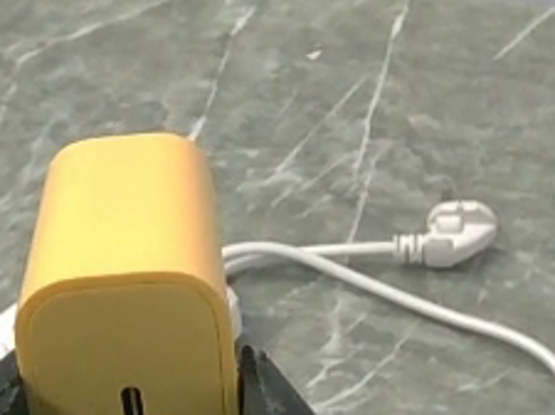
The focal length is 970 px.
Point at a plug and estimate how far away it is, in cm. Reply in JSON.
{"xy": [129, 285], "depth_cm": 11.9}
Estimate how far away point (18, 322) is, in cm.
12.2
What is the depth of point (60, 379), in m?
0.12
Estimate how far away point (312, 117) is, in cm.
57.2
